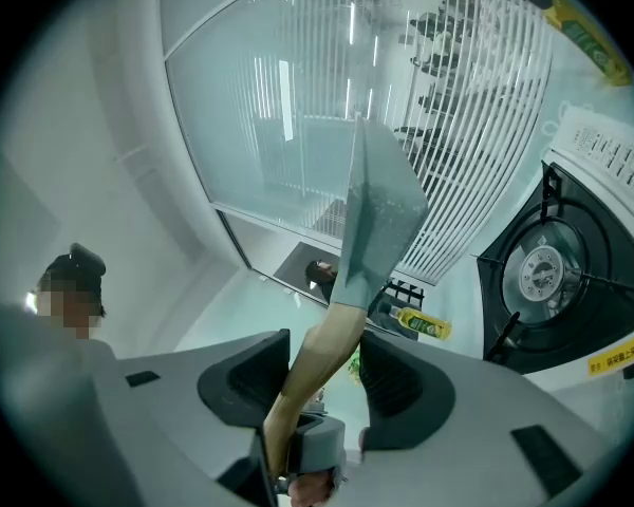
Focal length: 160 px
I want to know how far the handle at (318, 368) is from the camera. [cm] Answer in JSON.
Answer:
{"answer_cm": 9.5}
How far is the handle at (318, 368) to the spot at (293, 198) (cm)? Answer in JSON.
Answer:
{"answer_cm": 73.8}
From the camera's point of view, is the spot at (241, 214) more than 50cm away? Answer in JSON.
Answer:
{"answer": true}
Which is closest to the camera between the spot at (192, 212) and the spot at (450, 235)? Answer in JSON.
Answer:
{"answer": "spot at (450, 235)"}
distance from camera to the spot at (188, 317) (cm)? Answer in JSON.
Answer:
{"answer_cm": 170.1}
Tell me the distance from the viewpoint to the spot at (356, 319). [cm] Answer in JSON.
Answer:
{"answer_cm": 10.0}
